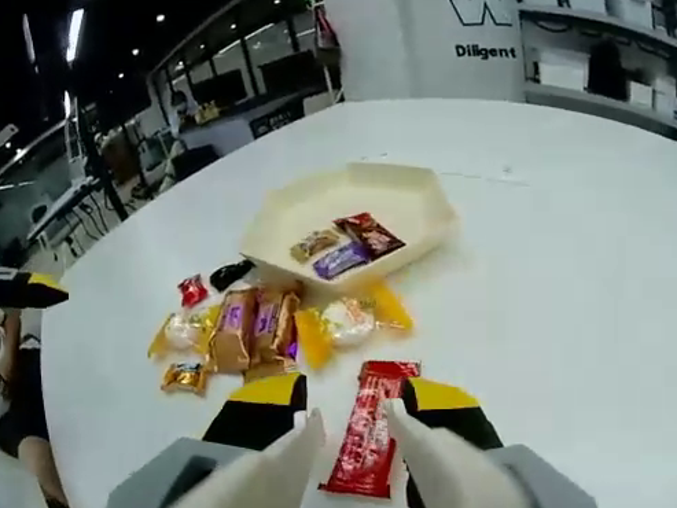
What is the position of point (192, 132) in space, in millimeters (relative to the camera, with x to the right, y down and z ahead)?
(-1406, -1152, 2359)

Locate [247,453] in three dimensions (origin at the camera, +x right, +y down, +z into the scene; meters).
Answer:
(-0.022, 0.047, 0.054)

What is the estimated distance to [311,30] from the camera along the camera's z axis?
8.898 ft

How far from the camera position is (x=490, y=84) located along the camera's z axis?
1867 millimetres

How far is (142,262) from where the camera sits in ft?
1.18

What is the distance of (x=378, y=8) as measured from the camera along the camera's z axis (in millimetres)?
1732

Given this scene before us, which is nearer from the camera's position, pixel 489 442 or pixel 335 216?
pixel 489 442

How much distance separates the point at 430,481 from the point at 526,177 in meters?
0.38

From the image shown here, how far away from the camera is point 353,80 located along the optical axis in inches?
90.07

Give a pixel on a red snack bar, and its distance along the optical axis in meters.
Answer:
(374, 409), 0.134 meters

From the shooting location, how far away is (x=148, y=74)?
12.839 feet

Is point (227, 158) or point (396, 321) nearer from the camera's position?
point (396, 321)

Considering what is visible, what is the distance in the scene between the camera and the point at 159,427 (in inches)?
6.11

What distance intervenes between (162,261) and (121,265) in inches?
4.35

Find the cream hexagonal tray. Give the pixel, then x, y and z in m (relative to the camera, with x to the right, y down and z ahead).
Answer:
[420,199], at (0.090, -0.059, 0.306)

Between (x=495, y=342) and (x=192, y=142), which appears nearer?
(x=495, y=342)

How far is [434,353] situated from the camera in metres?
0.17

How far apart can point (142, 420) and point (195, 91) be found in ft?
9.71

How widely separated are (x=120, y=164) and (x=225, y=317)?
4788mm
